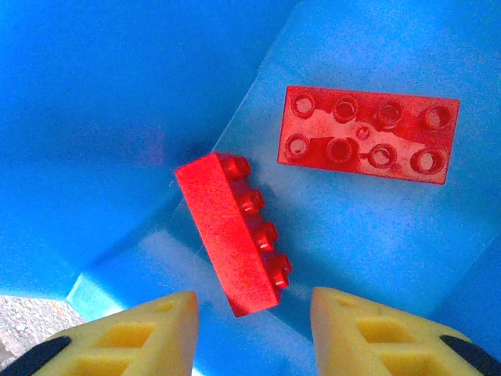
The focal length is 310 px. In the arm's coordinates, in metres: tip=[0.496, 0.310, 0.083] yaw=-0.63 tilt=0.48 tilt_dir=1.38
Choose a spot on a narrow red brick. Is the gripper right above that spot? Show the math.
Narrow red brick: pixel (235, 235)
Spot straight below the gripper: (267, 280)
Offset right in the picture ~ -0.013 m
Offset up in the picture ~ 0.018 m
Picture right, in the arm's axes = (cos(yaw), sin(yaw)) = (cos(-0.63), sin(-0.63)) = (0.808, -0.589)
Picture up, in the arm's axes = (-sin(yaw), cos(yaw)) = (0.589, 0.808)
Move = offset right * picture right + offset up * picture up = -0.013 * (0.808, -0.589) + 0.018 * (0.589, 0.808) = (0.000, 0.022) m
Target = tip + move = (0.496, 0.310) + (0.000, 0.022) = (0.496, 0.332) m
Length of the move = sqrt(0.000**2 + 0.022**2) = 0.022 m
Lined up (within 0.02 m)? 0.022 >= 0.02, so no
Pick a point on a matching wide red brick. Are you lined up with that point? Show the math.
Matching wide red brick: pixel (368, 145)
Spot straight below the gripper: (267, 280)
Offset right in the picture ~ 0.038 m
Offset up in the picture ~ 0.051 m
Picture right, in the arm's axes = (cos(yaw), sin(yaw)) = (cos(-0.63), sin(-0.63)) = (0.808, -0.589)
Picture up, in the arm's axes = (-sin(yaw), cos(yaw)) = (0.589, 0.808)
Move = offset right * picture right + offset up * picture up = 0.038 * (0.808, -0.589) + 0.051 * (0.589, 0.808) = (0.061, 0.019) m
Target = tip + move = (0.496, 0.310) + (0.061, 0.019) = (0.557, 0.329) m
Length of the move = sqrt(0.061**2 + 0.019**2) = 0.064 m
Lined up (within 0.02 m)? 0.064 >= 0.02, so no
